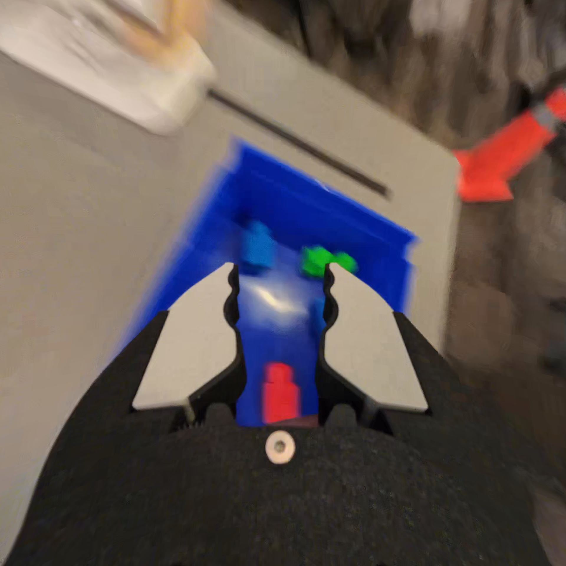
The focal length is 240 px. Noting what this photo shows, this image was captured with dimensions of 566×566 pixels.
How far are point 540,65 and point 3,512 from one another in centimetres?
397.6

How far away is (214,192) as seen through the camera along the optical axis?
0.213 meters

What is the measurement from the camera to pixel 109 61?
1.016 ft

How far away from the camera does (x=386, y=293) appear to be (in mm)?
264

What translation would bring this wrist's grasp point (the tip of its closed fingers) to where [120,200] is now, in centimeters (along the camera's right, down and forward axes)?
(-19.6, -9.0, 14.3)

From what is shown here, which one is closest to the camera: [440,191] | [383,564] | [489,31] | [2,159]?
[383,564]

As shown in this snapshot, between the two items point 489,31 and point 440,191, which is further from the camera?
point 489,31

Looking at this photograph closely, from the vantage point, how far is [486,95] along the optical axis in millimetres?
1845

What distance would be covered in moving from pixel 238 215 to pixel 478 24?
3304 millimetres

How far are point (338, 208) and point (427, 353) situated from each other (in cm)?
21.4

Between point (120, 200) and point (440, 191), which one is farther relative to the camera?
point (440, 191)

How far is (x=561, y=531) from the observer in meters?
1.077

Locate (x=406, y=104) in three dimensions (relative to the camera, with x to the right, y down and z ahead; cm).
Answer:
(81.7, -118.1, 156.9)

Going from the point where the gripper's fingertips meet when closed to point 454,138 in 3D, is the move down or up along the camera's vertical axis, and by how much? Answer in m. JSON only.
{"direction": "up", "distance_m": 0.980}

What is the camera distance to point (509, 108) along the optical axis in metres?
1.887

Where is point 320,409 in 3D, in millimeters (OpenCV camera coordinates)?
(42, 142, 267)

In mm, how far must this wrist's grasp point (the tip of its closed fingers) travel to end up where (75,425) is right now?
109

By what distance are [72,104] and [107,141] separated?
0.062 m

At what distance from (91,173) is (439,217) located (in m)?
0.526

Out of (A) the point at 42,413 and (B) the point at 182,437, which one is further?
(A) the point at 42,413

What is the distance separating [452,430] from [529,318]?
76.59 inches

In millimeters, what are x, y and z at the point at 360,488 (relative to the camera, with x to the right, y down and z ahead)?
(14, 38, 44)

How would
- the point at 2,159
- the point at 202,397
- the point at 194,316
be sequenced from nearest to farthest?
the point at 202,397, the point at 194,316, the point at 2,159

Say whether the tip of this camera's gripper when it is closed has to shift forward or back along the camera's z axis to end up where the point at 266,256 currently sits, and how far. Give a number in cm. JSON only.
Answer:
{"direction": "forward", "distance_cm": 14.0}

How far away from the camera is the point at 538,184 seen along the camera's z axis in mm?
1757

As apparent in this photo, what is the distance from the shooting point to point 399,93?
5.169ft

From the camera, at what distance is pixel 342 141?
1.317 feet
